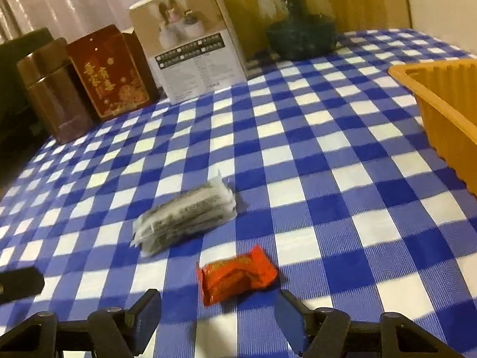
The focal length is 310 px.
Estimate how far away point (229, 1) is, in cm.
46.8
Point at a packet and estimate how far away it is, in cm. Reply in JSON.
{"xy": [187, 217], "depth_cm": 23.2}
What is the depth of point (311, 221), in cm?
20.8
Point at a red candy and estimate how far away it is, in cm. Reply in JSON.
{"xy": [237, 274], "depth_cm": 17.6}
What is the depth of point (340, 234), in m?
0.19
